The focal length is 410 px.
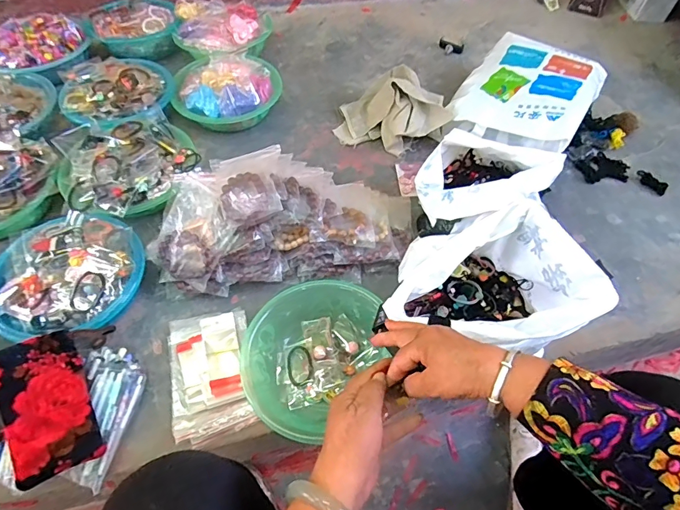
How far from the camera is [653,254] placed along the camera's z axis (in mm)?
787

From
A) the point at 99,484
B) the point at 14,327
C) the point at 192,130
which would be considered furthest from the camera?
the point at 192,130

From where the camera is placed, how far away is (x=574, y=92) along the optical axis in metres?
0.823

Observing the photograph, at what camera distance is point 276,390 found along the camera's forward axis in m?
0.639

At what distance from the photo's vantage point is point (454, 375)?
35.6 centimetres

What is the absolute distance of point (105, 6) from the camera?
1.103m

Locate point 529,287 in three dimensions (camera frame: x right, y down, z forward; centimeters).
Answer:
(31.9, 5.5, 67.6)

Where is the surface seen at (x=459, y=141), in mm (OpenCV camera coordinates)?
(215, -202, 727)

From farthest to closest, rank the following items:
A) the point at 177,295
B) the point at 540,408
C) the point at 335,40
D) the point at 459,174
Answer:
the point at 335,40 → the point at 459,174 → the point at 177,295 → the point at 540,408

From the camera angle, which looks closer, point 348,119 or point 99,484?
point 99,484

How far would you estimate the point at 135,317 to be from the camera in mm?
719

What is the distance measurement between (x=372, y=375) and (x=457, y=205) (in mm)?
414

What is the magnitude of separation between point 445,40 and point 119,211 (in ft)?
3.196

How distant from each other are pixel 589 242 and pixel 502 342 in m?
0.445

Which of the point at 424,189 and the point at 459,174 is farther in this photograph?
the point at 459,174

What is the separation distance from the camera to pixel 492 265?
72.8cm

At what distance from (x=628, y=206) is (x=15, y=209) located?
119.2 centimetres

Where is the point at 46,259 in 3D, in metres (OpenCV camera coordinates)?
(-0.458, 0.007, 0.680)

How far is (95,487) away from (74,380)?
14.2cm

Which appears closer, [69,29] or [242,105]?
[242,105]

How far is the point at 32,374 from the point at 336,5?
49.85 inches

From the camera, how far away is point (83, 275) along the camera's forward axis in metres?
0.656

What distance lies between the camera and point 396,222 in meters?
0.789
